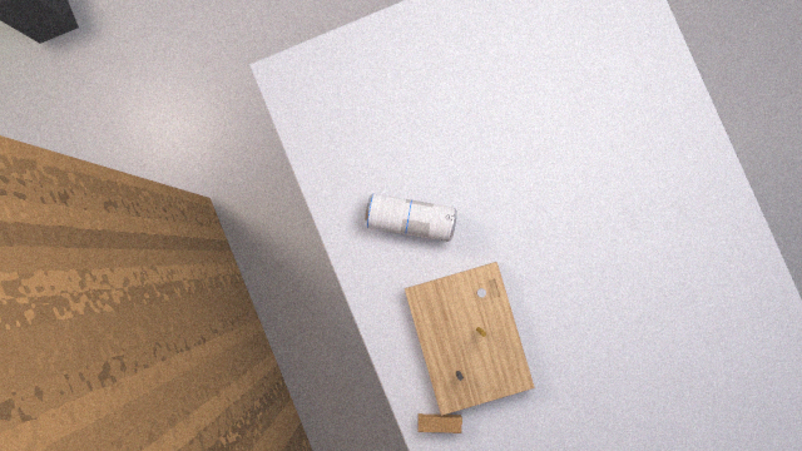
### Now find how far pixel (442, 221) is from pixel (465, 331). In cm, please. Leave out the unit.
17.0

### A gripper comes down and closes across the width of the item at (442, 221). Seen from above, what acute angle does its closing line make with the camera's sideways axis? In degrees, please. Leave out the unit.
76

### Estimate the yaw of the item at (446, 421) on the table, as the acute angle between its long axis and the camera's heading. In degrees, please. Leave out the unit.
84

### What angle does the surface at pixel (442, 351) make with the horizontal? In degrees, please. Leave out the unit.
0

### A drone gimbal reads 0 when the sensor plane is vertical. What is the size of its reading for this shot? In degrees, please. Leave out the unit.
87

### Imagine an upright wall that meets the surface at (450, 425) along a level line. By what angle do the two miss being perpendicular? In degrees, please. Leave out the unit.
1

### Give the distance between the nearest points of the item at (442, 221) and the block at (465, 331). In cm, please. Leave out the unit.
5.0

